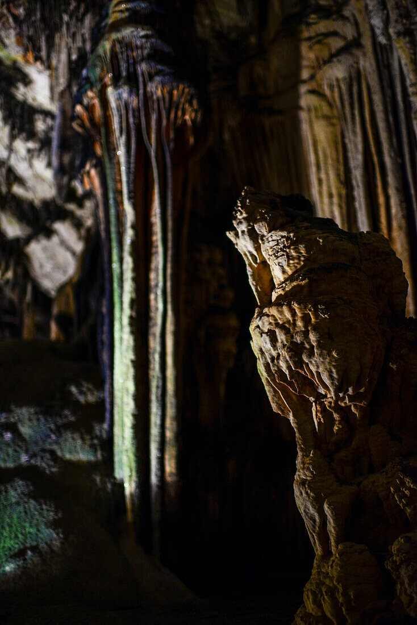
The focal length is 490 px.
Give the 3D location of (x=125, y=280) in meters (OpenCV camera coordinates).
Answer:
(-0.68, -0.26, 4.00)

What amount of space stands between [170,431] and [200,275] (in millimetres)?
1640

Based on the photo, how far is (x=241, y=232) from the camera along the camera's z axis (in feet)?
7.92

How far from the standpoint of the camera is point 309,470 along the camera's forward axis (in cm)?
194

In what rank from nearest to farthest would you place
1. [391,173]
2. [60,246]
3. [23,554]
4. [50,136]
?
1. [23,554]
2. [391,173]
3. [50,136]
4. [60,246]

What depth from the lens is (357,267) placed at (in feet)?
7.07

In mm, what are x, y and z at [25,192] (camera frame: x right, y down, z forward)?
(-3049, -1999, 8125)

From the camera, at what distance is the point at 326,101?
15.4 feet

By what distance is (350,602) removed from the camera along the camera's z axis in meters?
1.59

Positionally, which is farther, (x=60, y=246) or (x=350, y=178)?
(x=60, y=246)

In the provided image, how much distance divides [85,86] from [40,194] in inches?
179

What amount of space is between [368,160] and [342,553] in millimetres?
3353

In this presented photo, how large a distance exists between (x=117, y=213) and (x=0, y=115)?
12.9 ft

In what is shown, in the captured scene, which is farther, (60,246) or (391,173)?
(60,246)

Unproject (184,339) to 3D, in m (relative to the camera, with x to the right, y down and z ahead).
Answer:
(-0.22, 0.25, 4.46)

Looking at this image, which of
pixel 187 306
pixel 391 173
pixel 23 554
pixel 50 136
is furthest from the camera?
pixel 50 136

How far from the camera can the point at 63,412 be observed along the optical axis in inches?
172

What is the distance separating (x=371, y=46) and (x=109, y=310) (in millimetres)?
3228

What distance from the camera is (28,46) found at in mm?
5234

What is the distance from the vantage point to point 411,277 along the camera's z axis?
3.62m

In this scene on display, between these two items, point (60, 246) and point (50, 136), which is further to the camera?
point (60, 246)

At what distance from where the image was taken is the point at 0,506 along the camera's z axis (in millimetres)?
3531

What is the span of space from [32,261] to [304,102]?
19.9 feet
